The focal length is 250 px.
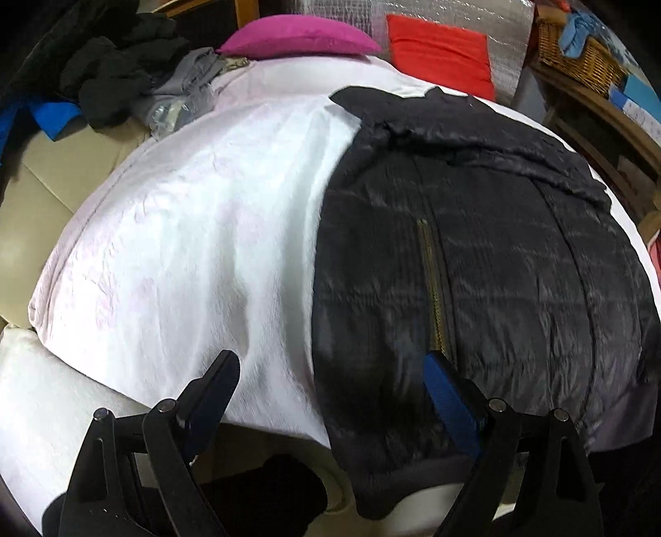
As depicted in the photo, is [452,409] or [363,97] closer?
[452,409]

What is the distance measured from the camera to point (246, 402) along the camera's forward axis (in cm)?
15.0

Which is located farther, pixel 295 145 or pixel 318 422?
pixel 295 145

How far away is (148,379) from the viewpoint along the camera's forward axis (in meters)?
0.147

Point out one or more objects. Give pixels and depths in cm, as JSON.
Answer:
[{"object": "white bed cover", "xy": [186, 231], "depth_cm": 21.3}]

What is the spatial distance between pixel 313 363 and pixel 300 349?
0.065 ft

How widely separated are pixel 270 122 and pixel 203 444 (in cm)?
40.6

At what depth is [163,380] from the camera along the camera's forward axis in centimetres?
14.8

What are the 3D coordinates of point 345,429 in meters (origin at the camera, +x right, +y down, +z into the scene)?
(0.009, 0.083, 0.127)

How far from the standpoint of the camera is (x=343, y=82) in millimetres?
466

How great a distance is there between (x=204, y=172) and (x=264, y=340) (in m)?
0.232

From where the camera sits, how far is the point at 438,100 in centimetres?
35.6

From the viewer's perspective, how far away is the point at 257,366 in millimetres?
157

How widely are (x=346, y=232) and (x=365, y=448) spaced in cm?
14.4

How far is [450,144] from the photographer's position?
0.735ft

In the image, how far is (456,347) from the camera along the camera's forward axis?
143mm

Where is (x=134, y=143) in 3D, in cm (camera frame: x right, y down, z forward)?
(-44.4, -31.7, 38.0)

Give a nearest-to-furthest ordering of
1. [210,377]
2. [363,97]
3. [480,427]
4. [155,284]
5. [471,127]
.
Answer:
1. [480,427]
2. [210,377]
3. [155,284]
4. [471,127]
5. [363,97]
